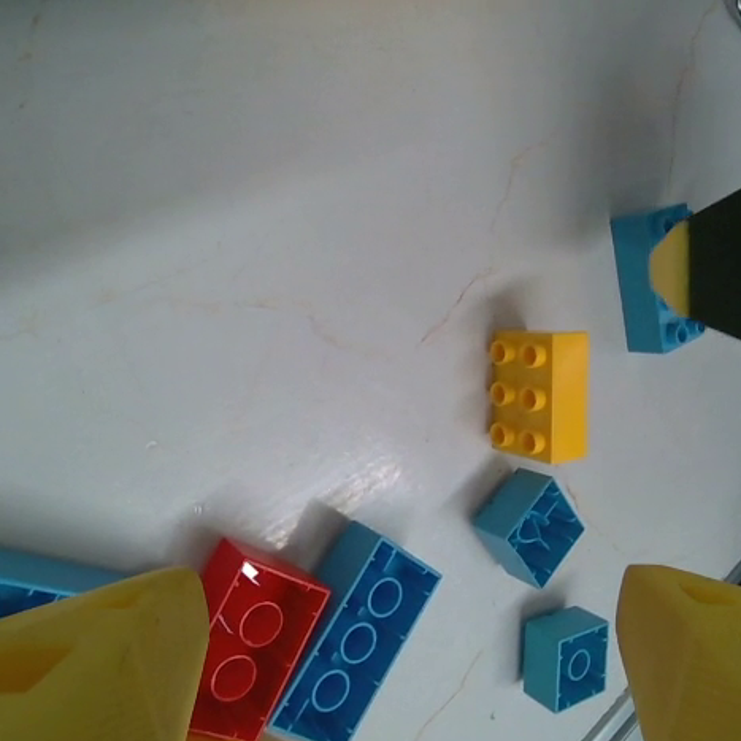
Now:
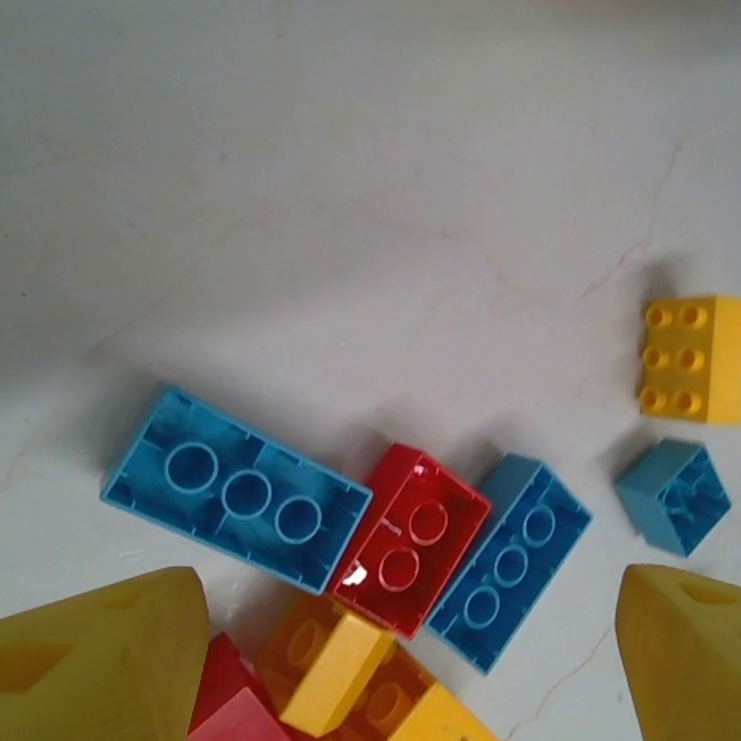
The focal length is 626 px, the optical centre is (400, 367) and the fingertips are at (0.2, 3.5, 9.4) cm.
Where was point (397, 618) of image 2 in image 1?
[237, 727]
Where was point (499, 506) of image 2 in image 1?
[340, 588]
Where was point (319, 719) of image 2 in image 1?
out of view
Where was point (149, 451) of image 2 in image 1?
out of view
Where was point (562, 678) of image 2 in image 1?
[433, 715]
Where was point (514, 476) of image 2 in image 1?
[357, 550]
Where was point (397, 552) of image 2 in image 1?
[230, 661]
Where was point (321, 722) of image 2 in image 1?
out of view
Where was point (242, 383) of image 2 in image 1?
[32, 511]
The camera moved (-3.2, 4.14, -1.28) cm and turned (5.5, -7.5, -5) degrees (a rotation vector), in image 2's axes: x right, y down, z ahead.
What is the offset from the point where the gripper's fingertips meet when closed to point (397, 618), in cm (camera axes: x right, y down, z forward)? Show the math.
Same point in image 1: (237, 727)
Lens distortion: small
With the camera's turn undone = (237, 727) rotated by (-5.5, 7.5, 5) degrees = (281, 787)
Shift in y = 787 - 618 = 169 px
Pixels from centre = 787 - 367 = 420 px
Depth = (focal length * move down - pixels from centre * move ahead) / shift = (626 * 4.14 - 420 * (-1.28)) / 169 = (2591.64 - (-537.6)) / 169 = 3129.24 / 169 = 18.5 cm
Right of the camera = (x - centre x) * depth / focal length = (397 - 400) * 18.5 / 626 = -0.1 cm
Down from the camera = (y - centre y) * depth / focal length = (618 - 367) * 18.5 / 626 = 7.4 cm
Offset = (right, down, depth) - fingertips = (-0.1, 7.4, 18.5) - (0.2, 3.5, 9.4) = (-0.3, 3.9, 9.1) cm
Between the fingers? no
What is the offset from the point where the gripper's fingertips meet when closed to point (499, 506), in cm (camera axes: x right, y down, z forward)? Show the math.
Same point in image 1: (340, 588)
Lens distortion: small
With the camera's turn undone = (340, 588) rotated by (-5.5, 7.5, 5) degrees = (399, 654)
Shift in y = 654 - 506 = 148 px
Pixels from centre = 654 - 367 = 287 px
Depth = (focal length * move down - pixels from centre * move ahead) / shift = (626 * 4.14 - 287 * (-1.28)) / 148 = (2591.64 - (-367.36)) / 148 = 2959 / 148 = 20.0 cm
Right of the camera = (x - centre x) * depth / focal length = (499 - 400) * 20.0 / 626 = 3.2 cm
Down from the camera = (y - centre y) * depth / focal length = (506 - 367) * 20.0 / 626 = 4.4 cm
Offset = (right, down, depth) - fingertips = (3.2, 4.4, 20.0) - (0.2, 3.5, 9.4) = (3.0, 0.9, 10.6) cm
Between the fingers? no
